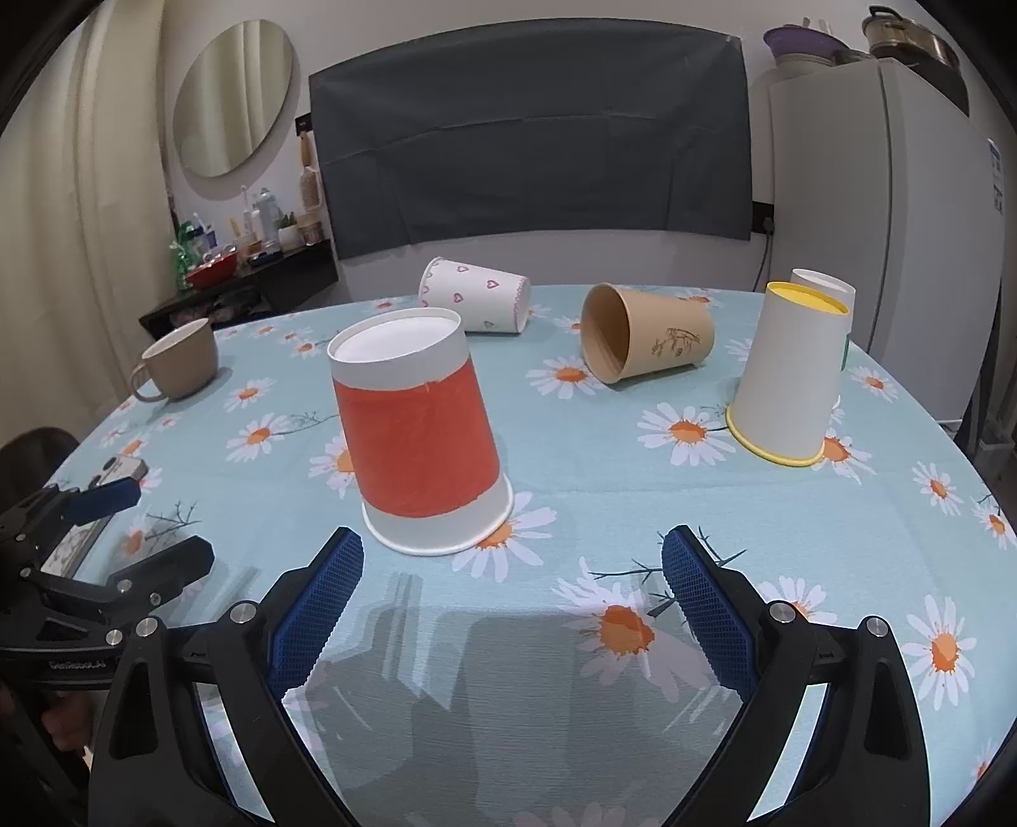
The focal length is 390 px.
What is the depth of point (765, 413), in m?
0.187
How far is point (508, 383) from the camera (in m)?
0.286
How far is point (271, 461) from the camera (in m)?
0.233
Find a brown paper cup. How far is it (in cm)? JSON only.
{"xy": [634, 331], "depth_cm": 23.0}
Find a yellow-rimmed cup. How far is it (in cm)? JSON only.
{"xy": [778, 415], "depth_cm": 17.9}
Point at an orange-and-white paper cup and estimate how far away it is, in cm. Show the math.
Pixel: (432, 483)
Opposite edges: (349, 453), (485, 413)
Size in the image = sqrt((485 - 349)^2 + (453 - 413)^2) = 142 px
Real size: about 5.7 cm
Distance = focal length * real size / size in the image = 390 * 5.7 / 142 = 15.7 cm
